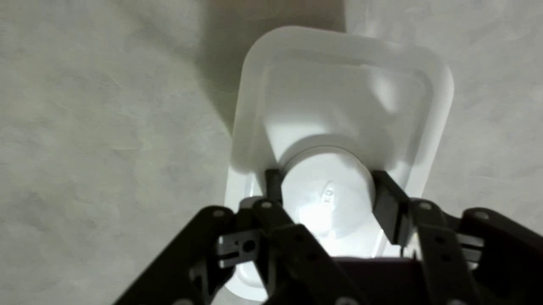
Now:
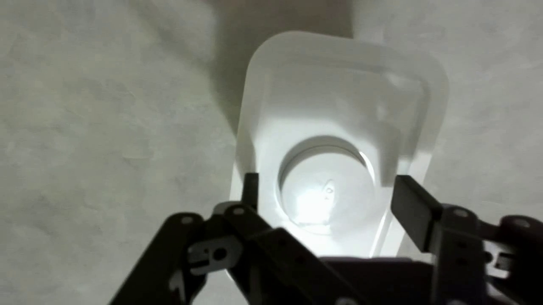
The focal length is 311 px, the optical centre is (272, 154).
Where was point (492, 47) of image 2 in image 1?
[479, 20]
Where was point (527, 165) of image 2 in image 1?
[517, 138]
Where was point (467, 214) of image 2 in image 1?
on the gripper
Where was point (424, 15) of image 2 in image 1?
out of view
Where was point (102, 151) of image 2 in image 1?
[90, 143]
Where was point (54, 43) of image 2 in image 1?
[32, 34]
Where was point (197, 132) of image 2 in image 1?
[185, 120]
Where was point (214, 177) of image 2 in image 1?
[205, 165]
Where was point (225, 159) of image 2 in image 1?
[216, 146]
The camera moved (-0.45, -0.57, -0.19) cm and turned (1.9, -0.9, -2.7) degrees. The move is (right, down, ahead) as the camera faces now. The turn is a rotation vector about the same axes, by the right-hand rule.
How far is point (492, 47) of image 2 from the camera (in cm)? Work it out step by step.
Match in image 1: (479, 20)
Lens distortion: small
With the camera's turn undone = (479, 20) rotated by (-1.9, 0.9, 2.7) degrees = (489, 41)
Shift in y = 41 − 47 = -6 px, too small to triangulate
Depth by eye ≈ 30.4 cm
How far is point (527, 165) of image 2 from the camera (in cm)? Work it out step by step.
Match in image 1: (517, 138)
Lens distortion: small
With the camera's turn undone = (517, 138) rotated by (-1.9, 0.9, 2.7) degrees = (525, 160)
Shift in y = 160 − 165 = -5 px, too small to triangulate
Depth by eye ≈ 34.5 cm
